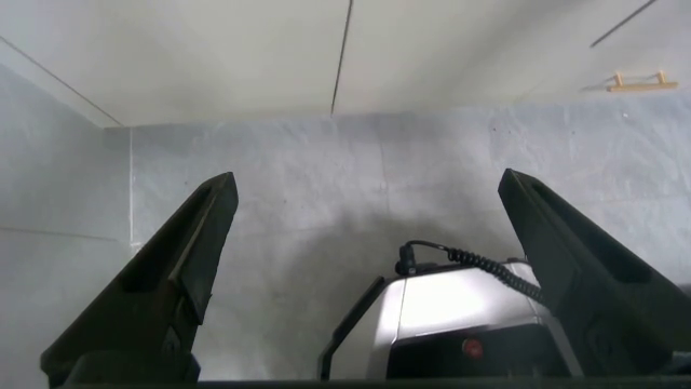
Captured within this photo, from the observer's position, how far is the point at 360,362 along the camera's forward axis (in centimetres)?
52.1

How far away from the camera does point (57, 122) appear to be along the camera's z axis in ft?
1.703

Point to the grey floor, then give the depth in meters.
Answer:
(323,185), 0.802 meters

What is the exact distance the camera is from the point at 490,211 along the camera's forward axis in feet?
2.754

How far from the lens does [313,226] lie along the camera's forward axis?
78.3cm

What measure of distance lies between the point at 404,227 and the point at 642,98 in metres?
0.745

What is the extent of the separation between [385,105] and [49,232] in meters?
0.572

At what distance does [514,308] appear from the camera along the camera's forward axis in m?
0.559

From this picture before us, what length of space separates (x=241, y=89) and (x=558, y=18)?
1.479 feet

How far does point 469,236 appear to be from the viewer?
2.695 ft

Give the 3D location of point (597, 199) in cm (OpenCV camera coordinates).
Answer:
(63.0, 0.2, 87.9)

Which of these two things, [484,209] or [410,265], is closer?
[410,265]

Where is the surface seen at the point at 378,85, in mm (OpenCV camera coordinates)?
(53, -185, 580)

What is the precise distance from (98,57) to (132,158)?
387mm

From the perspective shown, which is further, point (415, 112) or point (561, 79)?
point (415, 112)

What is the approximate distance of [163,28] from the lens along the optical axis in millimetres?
387

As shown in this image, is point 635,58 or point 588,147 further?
point 588,147

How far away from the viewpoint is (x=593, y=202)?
87.6cm
